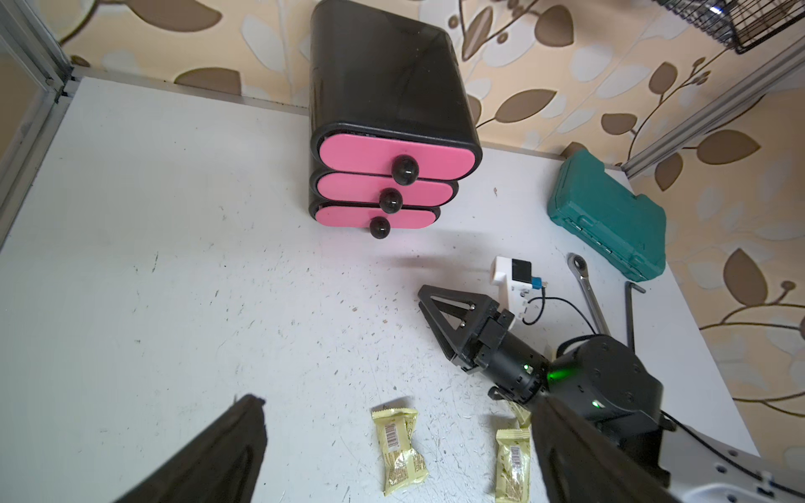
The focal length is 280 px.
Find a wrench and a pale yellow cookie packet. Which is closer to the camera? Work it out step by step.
Wrench: pixel (577, 263), depth ≈ 54.6 cm
Pale yellow cookie packet: pixel (512, 486), depth ≈ 34.2 cm
Depths: 34.2 < 54.6
Closer: pale yellow cookie packet
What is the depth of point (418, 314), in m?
0.411
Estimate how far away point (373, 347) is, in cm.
37.4
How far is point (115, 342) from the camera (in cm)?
29.7
